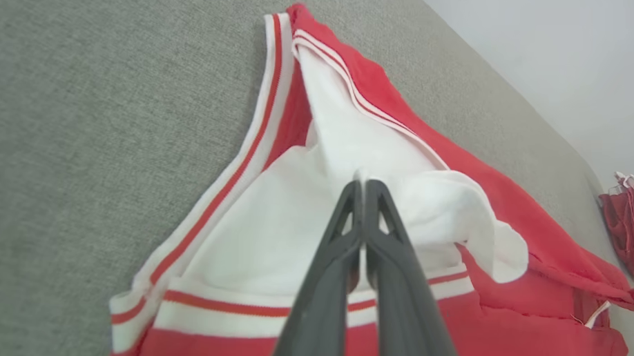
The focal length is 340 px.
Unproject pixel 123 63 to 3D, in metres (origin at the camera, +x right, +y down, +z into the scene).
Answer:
(-0.082, -0.049, 0.152)

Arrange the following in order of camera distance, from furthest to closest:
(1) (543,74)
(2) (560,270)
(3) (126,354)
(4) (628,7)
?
1. (1) (543,74)
2. (4) (628,7)
3. (2) (560,270)
4. (3) (126,354)

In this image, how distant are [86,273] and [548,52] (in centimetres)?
75.9

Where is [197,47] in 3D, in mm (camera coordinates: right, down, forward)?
(-58, -64, 173)

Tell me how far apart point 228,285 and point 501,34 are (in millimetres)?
660

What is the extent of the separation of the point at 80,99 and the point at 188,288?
3.34 inches

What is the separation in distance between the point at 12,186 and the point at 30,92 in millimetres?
36

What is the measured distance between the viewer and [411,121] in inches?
8.94

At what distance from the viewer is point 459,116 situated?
296mm

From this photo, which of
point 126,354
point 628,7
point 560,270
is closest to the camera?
point 126,354

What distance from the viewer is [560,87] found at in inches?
25.64

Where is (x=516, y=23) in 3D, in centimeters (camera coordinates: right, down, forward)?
(35.9, -28.1, 56.3)

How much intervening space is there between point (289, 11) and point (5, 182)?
155 millimetres

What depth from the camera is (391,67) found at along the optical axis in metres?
0.259

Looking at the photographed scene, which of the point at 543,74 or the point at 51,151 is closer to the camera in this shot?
the point at 51,151

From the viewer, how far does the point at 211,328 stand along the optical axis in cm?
13.3

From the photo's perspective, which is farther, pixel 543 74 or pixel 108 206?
pixel 543 74

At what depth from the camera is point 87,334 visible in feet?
0.396

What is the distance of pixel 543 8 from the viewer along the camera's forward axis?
532 millimetres

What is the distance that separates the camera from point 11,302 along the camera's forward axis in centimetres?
11.3

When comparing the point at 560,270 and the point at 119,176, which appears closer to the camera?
the point at 119,176

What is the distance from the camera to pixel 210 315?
134mm

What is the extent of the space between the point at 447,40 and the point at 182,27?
30.4 cm
